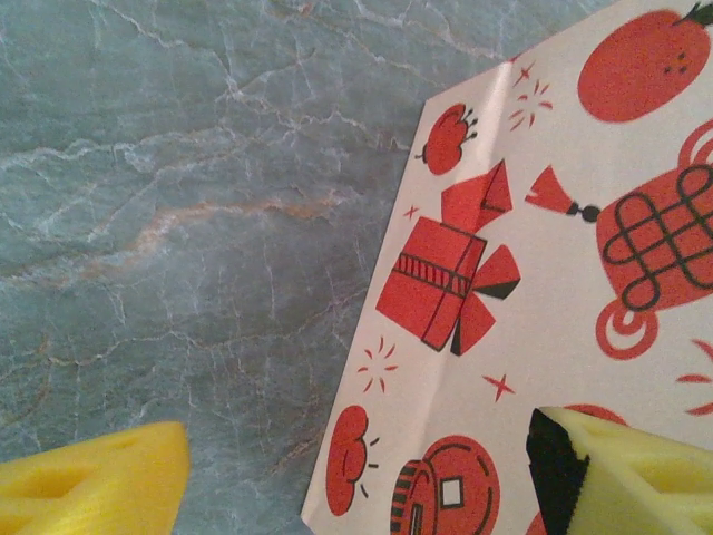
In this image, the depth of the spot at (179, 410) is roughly 0.162 m.
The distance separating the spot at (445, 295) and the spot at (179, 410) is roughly 0.109 m.
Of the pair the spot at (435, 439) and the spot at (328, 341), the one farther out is the spot at (328, 341).
